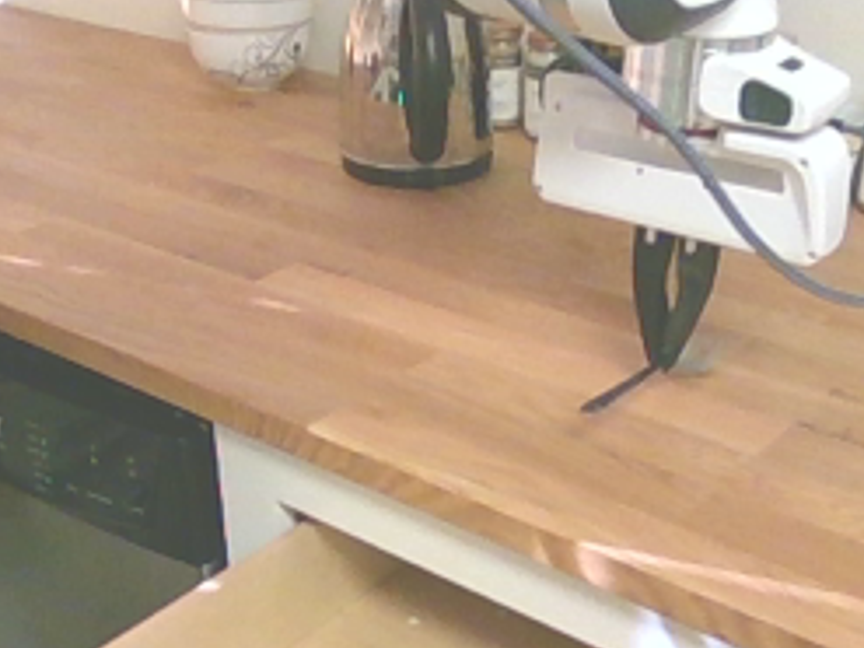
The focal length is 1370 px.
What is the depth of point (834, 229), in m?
0.781
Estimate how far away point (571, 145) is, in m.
0.855
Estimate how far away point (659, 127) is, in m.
0.799
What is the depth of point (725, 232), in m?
0.815
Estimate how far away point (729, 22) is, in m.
0.747
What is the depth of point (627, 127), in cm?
82.6
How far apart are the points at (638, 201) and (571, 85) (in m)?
0.083
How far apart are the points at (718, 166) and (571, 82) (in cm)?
11.4
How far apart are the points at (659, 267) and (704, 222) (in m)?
0.050
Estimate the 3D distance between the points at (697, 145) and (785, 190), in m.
0.059
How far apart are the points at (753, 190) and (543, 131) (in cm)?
14.5
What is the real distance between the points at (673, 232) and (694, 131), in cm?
7.6
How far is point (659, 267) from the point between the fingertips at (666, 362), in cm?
7.0
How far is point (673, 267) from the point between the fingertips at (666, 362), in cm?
7.2
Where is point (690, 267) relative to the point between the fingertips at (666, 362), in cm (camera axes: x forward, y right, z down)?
-5.4, 0.5, -5.3
